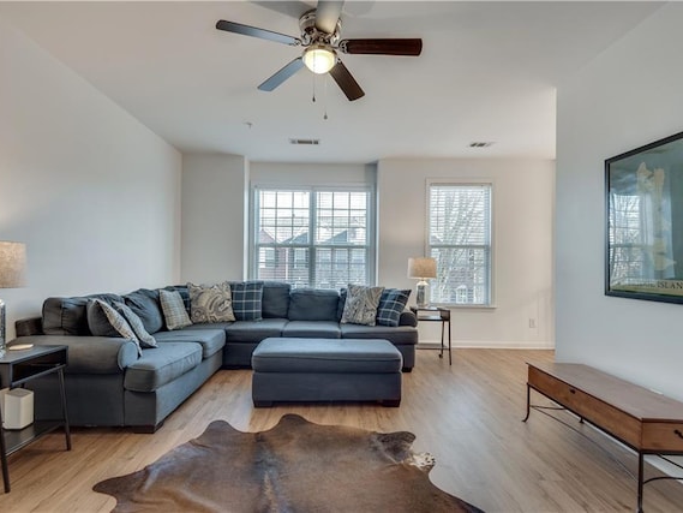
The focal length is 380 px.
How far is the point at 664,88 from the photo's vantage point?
2.23 meters

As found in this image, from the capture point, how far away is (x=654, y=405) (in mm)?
1977

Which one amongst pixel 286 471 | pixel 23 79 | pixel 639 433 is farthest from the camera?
pixel 23 79

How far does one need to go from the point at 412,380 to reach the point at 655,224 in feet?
8.23

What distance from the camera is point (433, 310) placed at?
4.91 m

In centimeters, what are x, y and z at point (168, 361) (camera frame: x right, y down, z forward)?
(-127, 77, 277)

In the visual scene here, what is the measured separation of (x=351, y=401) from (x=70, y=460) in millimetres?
2010

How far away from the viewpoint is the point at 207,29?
2.44m

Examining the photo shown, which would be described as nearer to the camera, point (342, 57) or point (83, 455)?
point (83, 455)

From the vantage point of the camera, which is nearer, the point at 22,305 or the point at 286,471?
the point at 286,471

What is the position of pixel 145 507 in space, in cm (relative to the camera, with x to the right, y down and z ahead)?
(-94, 121, 181)

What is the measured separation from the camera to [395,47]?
222 centimetres

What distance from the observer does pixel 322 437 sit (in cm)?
258

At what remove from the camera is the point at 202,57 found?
2760 mm

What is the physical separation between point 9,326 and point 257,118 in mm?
2769

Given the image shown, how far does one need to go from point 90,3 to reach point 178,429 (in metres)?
2.77

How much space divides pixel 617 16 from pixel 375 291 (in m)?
3.28

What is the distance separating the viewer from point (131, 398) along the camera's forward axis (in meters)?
2.59

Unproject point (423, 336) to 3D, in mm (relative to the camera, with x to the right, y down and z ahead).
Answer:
(1170, 1154, 5447)

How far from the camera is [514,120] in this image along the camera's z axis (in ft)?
13.2

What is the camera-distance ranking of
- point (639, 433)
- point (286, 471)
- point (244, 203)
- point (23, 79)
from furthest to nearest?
point (244, 203)
point (23, 79)
point (286, 471)
point (639, 433)

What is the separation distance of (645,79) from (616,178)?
61cm
